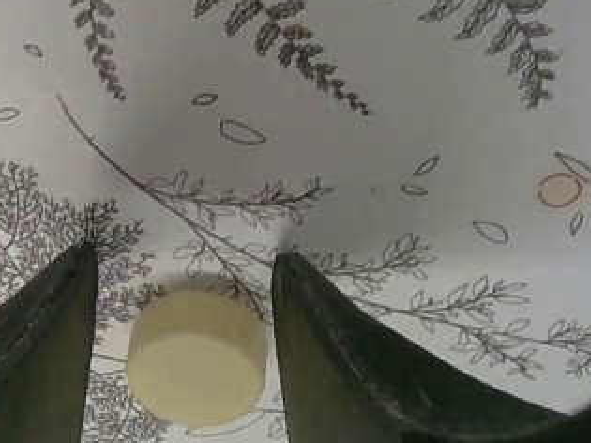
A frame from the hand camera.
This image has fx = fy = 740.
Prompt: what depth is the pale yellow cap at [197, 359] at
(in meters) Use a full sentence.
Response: The camera is separated from the pale yellow cap at [197, 359] by 0.152 m.

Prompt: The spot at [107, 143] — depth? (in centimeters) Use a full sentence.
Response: From the viewpoint of this photo, the spot at [107, 143] is 13.4 cm away.

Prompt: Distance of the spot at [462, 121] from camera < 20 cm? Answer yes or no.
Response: Yes.

